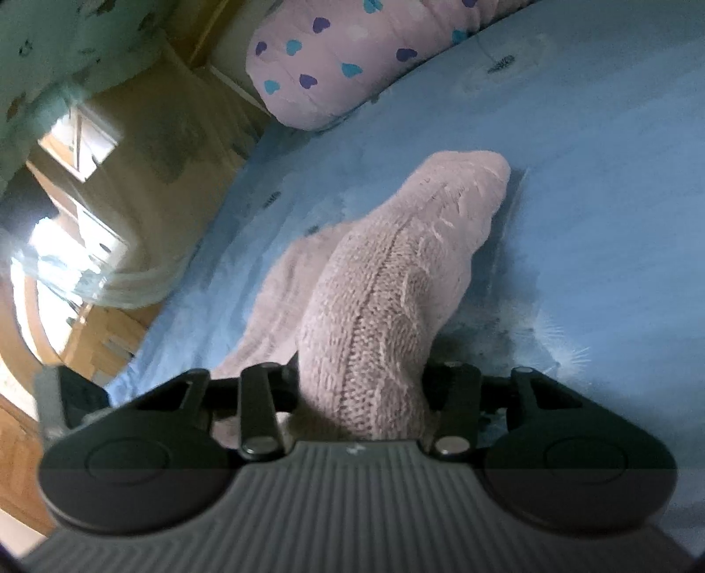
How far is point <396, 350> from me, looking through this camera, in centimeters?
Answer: 10.0 centimeters
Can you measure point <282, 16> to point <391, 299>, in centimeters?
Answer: 83.8 centimeters
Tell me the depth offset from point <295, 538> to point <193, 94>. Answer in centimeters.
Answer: 115.7 centimeters
